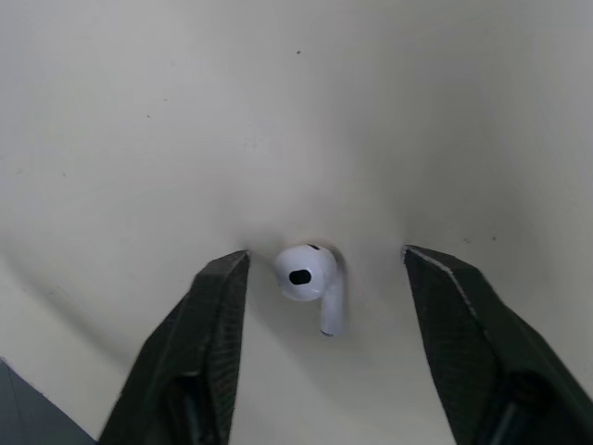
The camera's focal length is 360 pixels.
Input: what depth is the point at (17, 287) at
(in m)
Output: 0.120 meters
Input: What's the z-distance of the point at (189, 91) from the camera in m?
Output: 0.089 meters
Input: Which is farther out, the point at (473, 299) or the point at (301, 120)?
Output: The point at (301, 120)
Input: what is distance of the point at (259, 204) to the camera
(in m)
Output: 0.099 meters
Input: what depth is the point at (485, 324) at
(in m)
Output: 0.064 meters
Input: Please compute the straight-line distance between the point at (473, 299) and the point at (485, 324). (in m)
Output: 0.006 meters
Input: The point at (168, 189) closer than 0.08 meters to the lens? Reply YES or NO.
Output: NO
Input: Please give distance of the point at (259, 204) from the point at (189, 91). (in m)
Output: 0.033 meters
